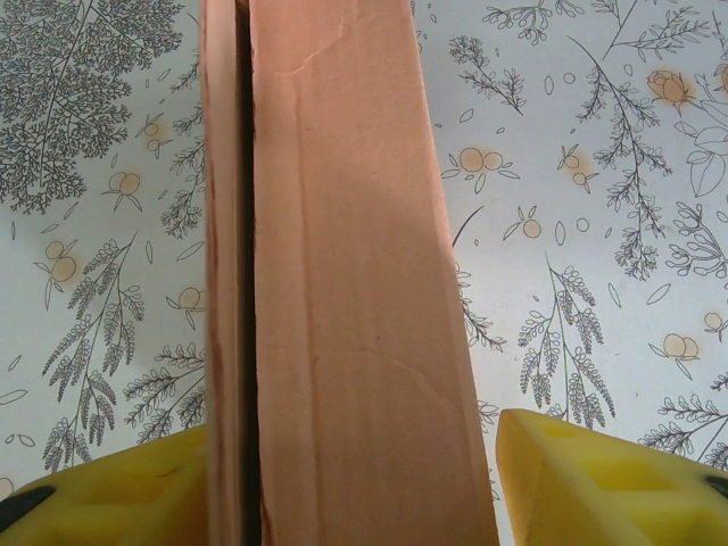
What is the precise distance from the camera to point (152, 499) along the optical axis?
6.3 centimetres

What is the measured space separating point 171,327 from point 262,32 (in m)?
0.133

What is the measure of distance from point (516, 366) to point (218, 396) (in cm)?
14.0

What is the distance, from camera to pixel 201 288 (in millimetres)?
191

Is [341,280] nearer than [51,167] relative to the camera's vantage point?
Yes

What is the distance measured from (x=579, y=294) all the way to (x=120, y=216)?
0.680 ft

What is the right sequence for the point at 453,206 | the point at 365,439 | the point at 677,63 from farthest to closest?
1. the point at 677,63
2. the point at 453,206
3. the point at 365,439

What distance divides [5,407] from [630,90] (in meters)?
0.315

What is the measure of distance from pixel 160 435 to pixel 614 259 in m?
0.201

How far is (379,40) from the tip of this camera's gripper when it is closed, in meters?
0.087

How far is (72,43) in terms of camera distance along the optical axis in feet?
0.770

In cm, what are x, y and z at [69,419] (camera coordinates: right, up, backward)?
(-12.0, -5.8, -17.6)

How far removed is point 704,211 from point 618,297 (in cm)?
6.0

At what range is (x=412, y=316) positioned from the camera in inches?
3.13

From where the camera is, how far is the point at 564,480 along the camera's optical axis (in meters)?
0.063

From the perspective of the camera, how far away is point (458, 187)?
20.3 cm

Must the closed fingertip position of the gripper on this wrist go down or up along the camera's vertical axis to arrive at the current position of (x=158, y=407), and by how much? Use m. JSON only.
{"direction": "down", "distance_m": 0.019}

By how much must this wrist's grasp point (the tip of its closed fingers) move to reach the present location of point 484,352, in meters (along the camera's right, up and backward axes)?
(0.045, 0.003, -0.086)

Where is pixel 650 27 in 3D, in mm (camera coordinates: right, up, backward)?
(146, 128, -228)

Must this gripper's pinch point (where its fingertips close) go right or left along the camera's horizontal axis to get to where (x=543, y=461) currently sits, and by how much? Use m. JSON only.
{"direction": "right", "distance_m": 0.026}

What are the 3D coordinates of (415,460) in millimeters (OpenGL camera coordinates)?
(8, -30, -72)

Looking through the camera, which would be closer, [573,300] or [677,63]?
[573,300]

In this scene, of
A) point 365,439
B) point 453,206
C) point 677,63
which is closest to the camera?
point 365,439

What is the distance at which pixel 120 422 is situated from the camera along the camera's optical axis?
6.90 inches

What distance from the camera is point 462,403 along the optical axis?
7.6 cm

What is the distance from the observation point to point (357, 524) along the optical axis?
6.9 centimetres
